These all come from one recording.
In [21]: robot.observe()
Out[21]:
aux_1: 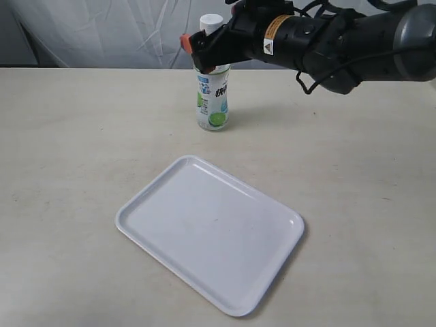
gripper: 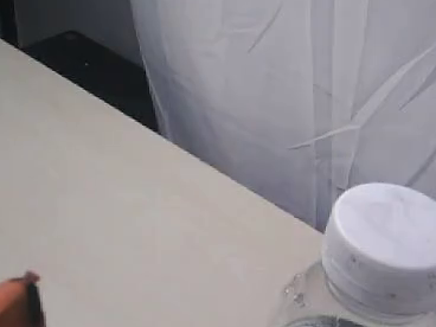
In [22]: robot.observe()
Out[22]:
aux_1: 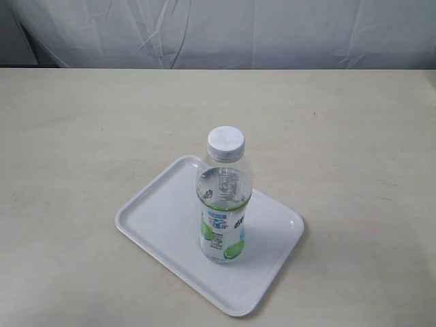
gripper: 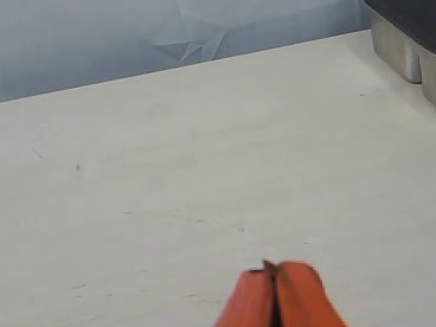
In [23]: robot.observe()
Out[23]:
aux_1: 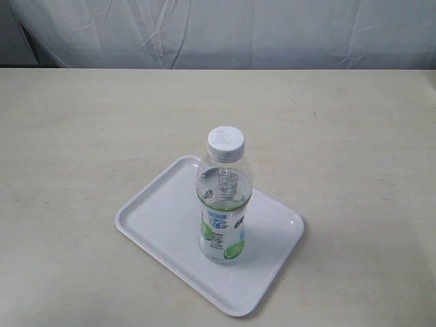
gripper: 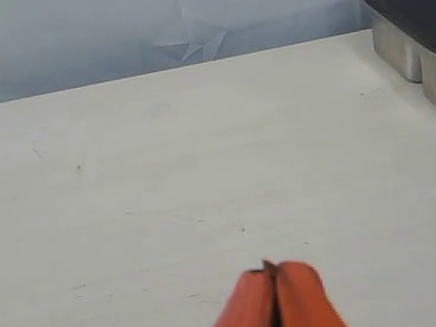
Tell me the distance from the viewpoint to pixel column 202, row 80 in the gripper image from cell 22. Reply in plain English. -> Seen from the camera, pixel column 202, row 80 in the gripper image from cell 22 lies at a depth of 0.629 metres.
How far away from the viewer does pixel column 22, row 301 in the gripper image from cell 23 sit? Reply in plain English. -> Seen from the camera, pixel column 22, row 301 in the gripper image from cell 23 lies at a depth of 0.395 metres.
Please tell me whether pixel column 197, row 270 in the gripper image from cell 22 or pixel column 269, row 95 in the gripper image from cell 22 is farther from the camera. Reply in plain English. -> Out of pixel column 197, row 270 in the gripper image from cell 22 and pixel column 269, row 95 in the gripper image from cell 22, the one further from the camera is pixel column 269, row 95 in the gripper image from cell 22.
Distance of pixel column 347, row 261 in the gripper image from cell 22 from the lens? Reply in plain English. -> The range from the camera to pixel column 347, row 261 in the gripper image from cell 22 is 0.369 metres.
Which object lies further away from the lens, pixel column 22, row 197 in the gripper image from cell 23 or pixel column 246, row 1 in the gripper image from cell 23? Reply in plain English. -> Comparing pixel column 22, row 197 in the gripper image from cell 23 with pixel column 246, row 1 in the gripper image from cell 23, the object at greater depth is pixel column 246, row 1 in the gripper image from cell 23.
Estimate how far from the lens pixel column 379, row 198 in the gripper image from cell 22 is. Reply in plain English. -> The camera sees pixel column 379, row 198 in the gripper image from cell 22 at a depth of 0.414 metres.
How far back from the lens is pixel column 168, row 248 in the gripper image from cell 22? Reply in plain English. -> Pixel column 168, row 248 in the gripper image from cell 22 appears at a camera distance of 0.411 metres.
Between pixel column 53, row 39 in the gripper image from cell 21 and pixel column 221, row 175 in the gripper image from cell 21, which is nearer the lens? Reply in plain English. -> Between pixel column 221, row 175 in the gripper image from cell 21 and pixel column 53, row 39 in the gripper image from cell 21, the one more in the foreground is pixel column 221, row 175 in the gripper image from cell 21.
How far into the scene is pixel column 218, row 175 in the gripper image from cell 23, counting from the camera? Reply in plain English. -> From the look of it, pixel column 218, row 175 in the gripper image from cell 23 is 0.474 metres from the camera.
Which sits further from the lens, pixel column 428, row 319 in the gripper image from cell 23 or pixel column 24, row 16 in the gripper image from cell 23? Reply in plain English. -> Of pixel column 24, row 16 in the gripper image from cell 23 and pixel column 428, row 319 in the gripper image from cell 23, the more distant from the viewpoint is pixel column 24, row 16 in the gripper image from cell 23.
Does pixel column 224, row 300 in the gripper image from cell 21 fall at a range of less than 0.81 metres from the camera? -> Yes
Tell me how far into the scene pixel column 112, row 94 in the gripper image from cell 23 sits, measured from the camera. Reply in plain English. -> Pixel column 112, row 94 in the gripper image from cell 23 appears at a camera distance of 0.636 metres.
